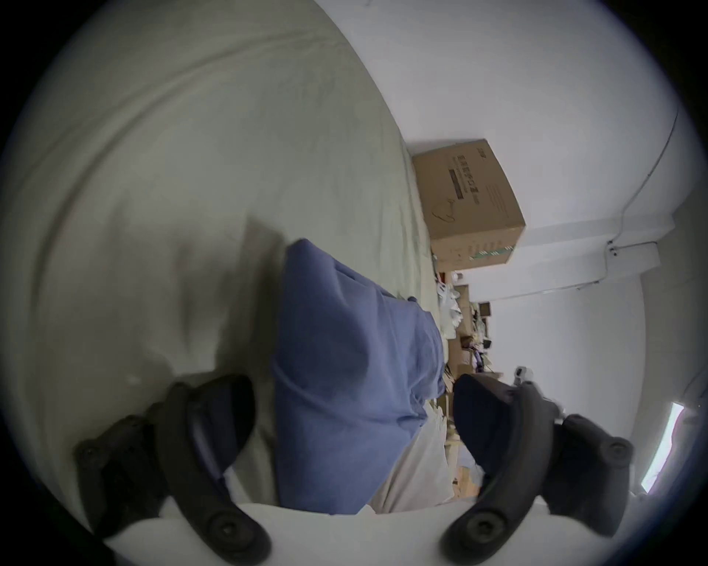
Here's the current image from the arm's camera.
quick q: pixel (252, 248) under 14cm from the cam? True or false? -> true
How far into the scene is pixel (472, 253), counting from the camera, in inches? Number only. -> 41.2
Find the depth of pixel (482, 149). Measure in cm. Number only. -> 89.3
